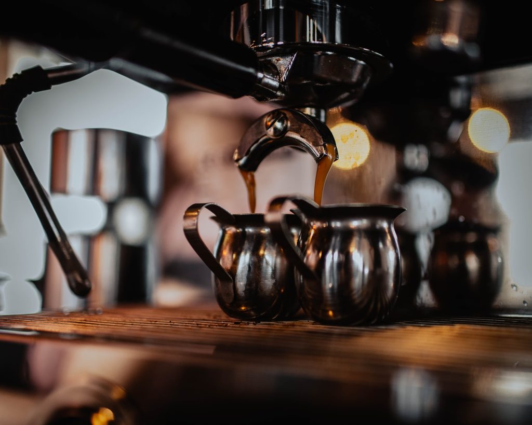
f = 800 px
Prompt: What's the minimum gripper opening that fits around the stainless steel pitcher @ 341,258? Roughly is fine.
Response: 7 cm

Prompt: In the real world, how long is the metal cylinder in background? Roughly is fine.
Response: 14 cm

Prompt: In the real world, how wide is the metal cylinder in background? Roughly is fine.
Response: 8 cm

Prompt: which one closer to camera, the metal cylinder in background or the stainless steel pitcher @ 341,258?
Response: The stainless steel pitcher

